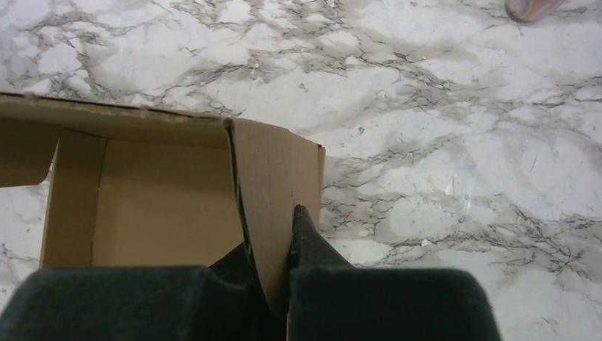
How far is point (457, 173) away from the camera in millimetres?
326

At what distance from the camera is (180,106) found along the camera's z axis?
369mm

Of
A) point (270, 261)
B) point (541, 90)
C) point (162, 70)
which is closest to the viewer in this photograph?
point (270, 261)

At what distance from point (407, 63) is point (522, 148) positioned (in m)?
0.147

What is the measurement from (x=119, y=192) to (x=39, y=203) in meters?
0.116

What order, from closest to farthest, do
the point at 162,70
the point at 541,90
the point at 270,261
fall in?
the point at 270,261 → the point at 541,90 → the point at 162,70

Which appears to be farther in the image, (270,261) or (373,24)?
(373,24)

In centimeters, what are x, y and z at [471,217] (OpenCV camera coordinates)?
(17.3, 4.7, 32.0)

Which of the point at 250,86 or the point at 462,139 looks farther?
the point at 250,86

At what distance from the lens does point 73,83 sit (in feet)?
1.276

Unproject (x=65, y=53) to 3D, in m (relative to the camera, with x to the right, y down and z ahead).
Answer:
(-0.292, -0.145, 0.394)

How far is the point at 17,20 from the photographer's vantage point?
40.6cm

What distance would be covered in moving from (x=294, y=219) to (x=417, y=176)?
0.243m

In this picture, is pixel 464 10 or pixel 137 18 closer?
pixel 464 10

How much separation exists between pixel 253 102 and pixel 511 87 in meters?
0.274

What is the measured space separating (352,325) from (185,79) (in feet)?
1.274

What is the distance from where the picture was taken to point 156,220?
35.1 cm

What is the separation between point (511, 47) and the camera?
0.331 meters

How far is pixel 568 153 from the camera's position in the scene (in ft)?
1.032

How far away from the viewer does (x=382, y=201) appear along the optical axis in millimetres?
332

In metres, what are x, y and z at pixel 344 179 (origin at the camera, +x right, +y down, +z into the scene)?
(0.046, 0.010, 0.339)

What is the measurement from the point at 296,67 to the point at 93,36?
0.849ft

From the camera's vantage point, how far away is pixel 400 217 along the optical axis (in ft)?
1.079
